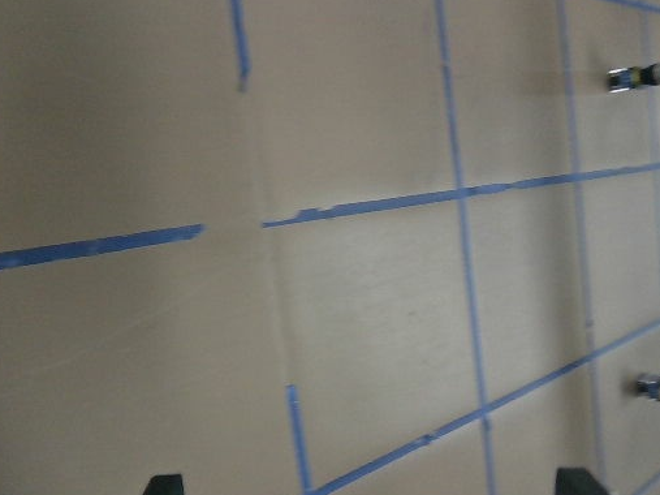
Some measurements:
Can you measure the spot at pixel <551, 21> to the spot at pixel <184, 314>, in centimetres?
52
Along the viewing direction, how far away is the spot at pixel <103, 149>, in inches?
16
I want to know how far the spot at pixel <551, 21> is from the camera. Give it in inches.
27
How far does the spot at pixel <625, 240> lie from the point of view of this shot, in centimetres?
78
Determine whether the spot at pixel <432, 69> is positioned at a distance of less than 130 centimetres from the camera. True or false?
True.
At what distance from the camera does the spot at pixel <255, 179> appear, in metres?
0.47
